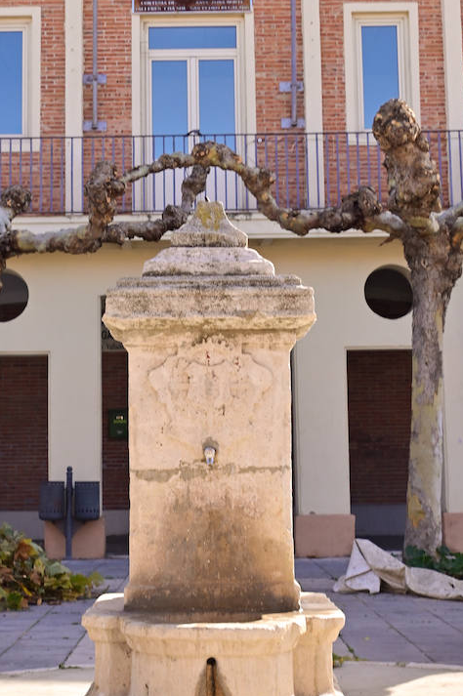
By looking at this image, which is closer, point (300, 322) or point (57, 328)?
point (300, 322)

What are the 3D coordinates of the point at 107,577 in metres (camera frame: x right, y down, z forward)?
(-1.30, 2.40, 13.39)

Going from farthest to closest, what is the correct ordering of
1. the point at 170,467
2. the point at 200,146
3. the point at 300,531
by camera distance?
the point at 300,531 > the point at 200,146 > the point at 170,467

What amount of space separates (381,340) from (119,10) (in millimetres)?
5541

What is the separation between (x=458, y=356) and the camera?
16.1m

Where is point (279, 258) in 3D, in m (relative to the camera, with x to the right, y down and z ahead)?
(0.63, -1.17, 16.26)

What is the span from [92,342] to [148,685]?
36.7 feet

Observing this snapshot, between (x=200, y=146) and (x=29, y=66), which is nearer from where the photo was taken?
(x=200, y=146)

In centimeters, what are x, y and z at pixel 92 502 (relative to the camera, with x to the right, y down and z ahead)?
(-172, 190, 1567)

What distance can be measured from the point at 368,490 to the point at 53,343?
20.4ft

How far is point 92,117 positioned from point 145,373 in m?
11.4

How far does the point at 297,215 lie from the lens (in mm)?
12931

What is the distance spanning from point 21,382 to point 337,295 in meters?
5.41

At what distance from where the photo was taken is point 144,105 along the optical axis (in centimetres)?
1645

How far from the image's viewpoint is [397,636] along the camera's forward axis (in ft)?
31.6

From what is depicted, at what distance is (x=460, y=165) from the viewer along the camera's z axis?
16.1m

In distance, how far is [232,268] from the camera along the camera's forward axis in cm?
544

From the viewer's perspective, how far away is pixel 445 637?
962 cm

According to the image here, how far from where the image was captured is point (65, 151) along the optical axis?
52.5 ft

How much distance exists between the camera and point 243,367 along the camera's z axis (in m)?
5.34

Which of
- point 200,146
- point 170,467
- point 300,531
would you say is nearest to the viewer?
point 170,467

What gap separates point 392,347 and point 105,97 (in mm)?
4964

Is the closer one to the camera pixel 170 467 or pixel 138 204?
pixel 170 467
